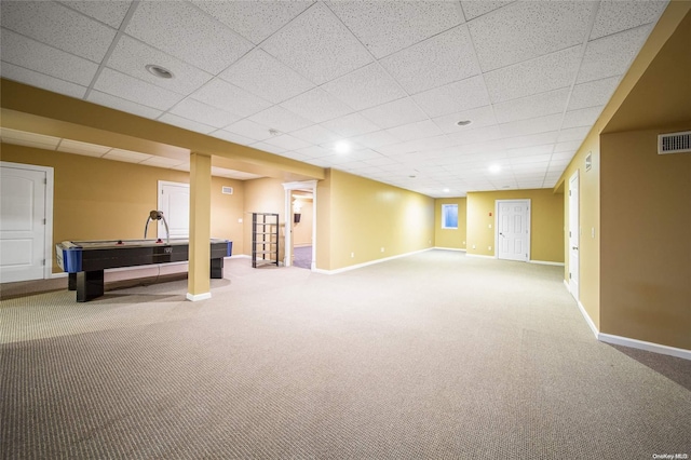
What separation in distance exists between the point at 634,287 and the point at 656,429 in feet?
5.45

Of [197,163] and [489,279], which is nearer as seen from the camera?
[197,163]

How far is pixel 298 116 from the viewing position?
318 cm

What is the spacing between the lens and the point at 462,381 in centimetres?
214

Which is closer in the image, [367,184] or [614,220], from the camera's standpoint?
[614,220]

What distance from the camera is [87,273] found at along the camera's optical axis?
3.99 meters

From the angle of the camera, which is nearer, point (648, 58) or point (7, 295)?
point (648, 58)

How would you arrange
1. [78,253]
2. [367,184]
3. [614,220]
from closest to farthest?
[614,220] < [78,253] < [367,184]

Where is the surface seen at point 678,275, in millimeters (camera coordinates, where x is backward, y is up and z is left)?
(-2576, -450, -3266)

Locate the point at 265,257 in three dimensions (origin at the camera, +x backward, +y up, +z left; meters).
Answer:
(-8.34, -0.87, 2.55)

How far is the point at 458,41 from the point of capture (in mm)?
1835

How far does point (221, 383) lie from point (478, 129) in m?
4.05

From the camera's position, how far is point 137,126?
329 cm

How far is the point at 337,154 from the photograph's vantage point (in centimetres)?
502

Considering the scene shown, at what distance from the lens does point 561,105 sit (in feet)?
9.11

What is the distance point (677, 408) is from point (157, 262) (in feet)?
20.3

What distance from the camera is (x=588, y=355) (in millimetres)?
2582

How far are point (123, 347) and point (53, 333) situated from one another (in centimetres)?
104

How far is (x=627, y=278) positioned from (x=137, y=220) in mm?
9094

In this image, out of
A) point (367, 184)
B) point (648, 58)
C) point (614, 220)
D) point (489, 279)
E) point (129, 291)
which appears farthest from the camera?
point (367, 184)

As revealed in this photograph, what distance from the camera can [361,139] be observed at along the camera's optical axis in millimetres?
4074

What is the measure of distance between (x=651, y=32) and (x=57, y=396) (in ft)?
15.5

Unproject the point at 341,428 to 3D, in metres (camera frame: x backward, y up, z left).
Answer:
(-1.63, -1.23, 0.02)
